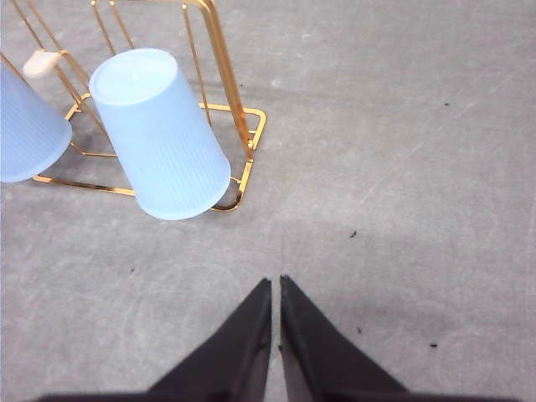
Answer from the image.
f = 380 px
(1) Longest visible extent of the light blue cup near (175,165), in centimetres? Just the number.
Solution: 12.5
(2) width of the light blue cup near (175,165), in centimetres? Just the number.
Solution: 6.4
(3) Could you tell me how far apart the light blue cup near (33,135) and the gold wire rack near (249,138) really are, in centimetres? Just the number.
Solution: 18.5
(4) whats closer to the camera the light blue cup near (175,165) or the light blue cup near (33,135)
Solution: light blue cup near (175,165)
